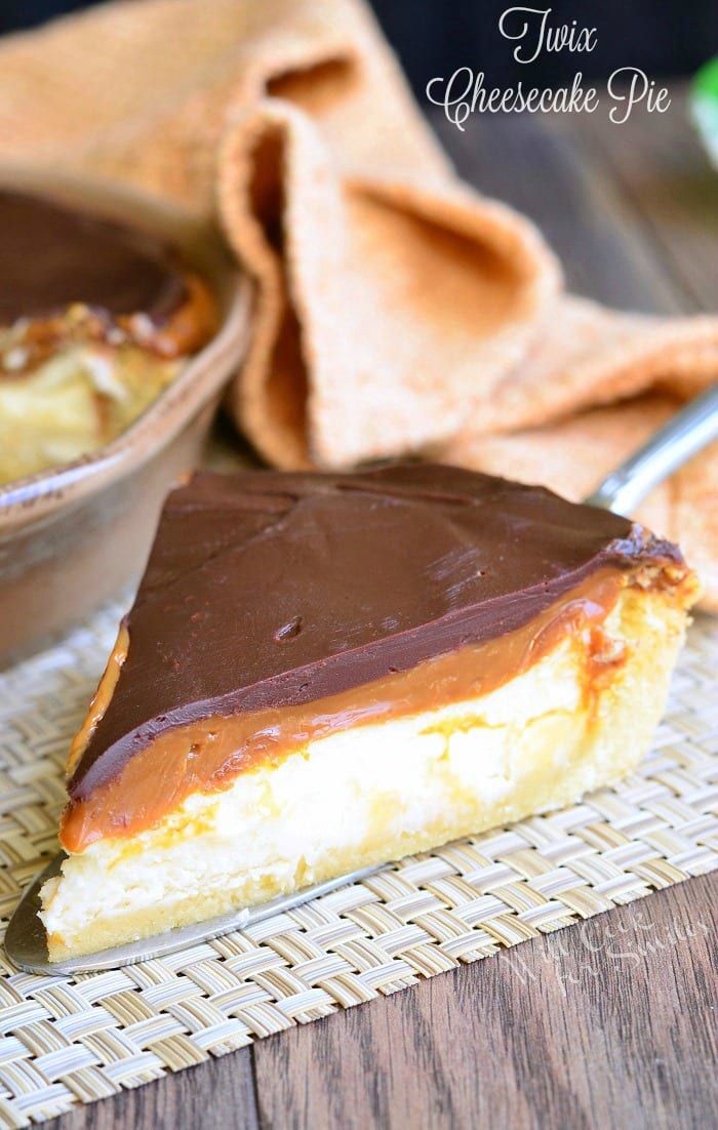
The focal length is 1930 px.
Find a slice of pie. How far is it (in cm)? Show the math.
Pixel: (354, 686)
Edges: (65, 812), (671, 546)
Apparent size = sqrt((671 - 65)^2 + (812 - 546)^2) = 662 px
Actual size ≈ 10.8 cm
Distance from the camera = focal length * actual size / apparent size = 1930 * 10.8 / 662 = 31.5 cm
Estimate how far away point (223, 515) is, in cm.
34.1
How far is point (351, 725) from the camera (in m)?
0.308
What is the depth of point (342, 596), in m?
0.318
